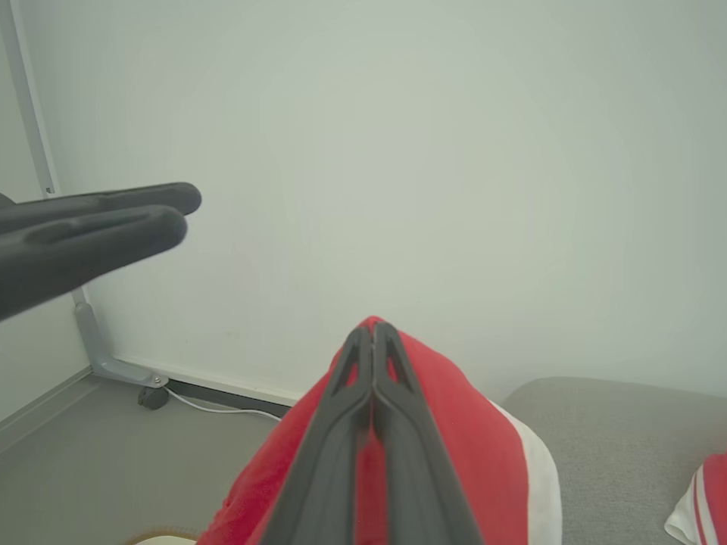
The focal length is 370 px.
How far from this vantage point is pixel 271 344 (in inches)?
32.84

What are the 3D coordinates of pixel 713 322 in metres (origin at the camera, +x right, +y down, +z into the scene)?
(0.559, 0.078, 0.572)

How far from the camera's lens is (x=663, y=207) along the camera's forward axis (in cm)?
54.0

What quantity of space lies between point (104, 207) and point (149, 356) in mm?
984

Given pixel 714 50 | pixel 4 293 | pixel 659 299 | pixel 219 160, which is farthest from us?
pixel 219 160

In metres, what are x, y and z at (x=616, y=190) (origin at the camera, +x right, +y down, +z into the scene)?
(0.370, -0.121, 0.550)

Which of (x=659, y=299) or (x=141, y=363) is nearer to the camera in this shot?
(x=659, y=299)

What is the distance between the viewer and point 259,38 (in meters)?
0.612

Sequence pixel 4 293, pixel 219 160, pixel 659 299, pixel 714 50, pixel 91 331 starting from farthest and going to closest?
pixel 91 331, pixel 219 160, pixel 659 299, pixel 714 50, pixel 4 293

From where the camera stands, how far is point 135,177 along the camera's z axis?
75.8cm

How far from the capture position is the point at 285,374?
33.61 inches

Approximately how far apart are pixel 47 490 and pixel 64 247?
905mm

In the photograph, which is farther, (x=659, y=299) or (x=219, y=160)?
(x=219, y=160)

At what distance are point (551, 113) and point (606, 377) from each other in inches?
18.23

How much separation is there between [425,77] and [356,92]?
10.8 centimetres

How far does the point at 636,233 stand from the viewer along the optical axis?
0.562 meters

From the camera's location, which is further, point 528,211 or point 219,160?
point 219,160

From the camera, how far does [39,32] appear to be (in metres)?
0.705

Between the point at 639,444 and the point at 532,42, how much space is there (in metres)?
0.519

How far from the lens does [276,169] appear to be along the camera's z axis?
0.683 metres

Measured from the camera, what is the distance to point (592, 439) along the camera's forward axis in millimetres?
395

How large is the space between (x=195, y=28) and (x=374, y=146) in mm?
351

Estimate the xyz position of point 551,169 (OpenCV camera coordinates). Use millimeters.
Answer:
(279, -154, 564)
